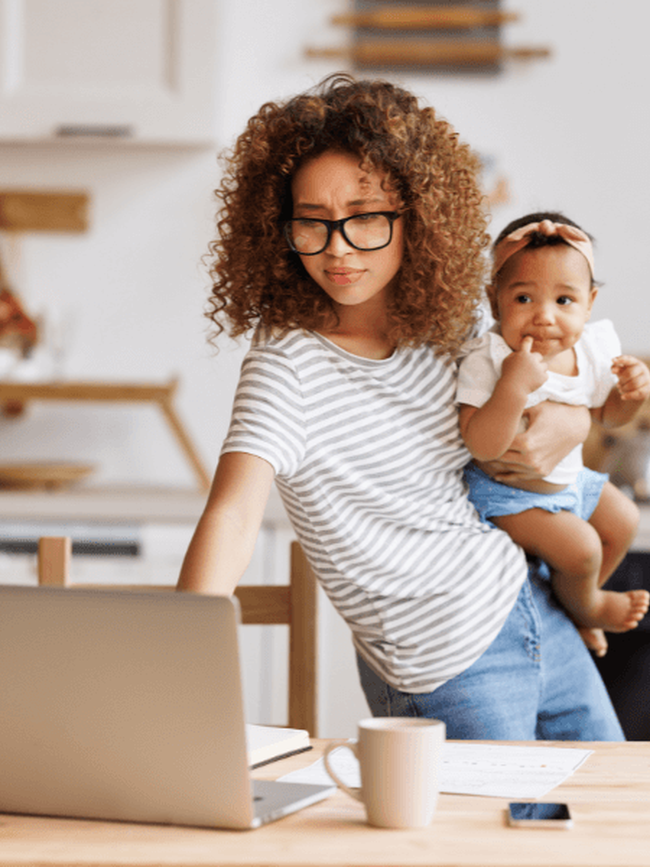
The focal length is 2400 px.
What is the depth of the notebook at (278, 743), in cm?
304.4
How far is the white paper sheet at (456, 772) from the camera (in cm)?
296.9
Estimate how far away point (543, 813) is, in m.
2.816
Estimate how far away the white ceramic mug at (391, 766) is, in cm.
276.3
